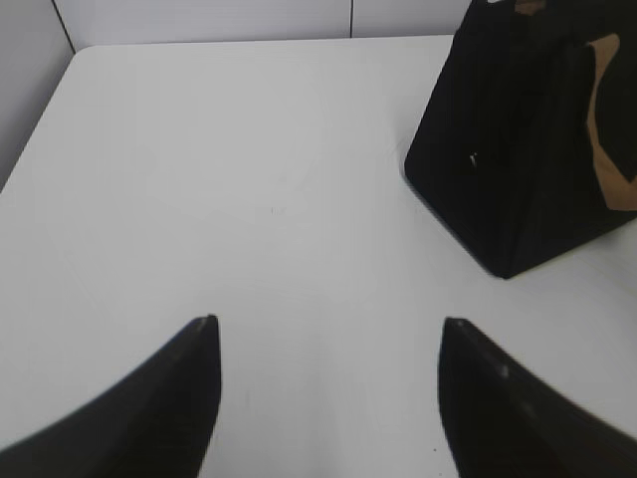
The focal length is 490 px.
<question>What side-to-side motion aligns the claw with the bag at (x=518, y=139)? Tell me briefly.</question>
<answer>147 millimetres to the right, approximately.</answer>
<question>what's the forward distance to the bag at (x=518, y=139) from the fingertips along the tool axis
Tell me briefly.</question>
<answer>Roughly 270 millimetres.</answer>
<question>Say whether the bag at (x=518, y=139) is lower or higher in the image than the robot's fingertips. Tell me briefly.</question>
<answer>The bag at (x=518, y=139) is higher in the image.</answer>
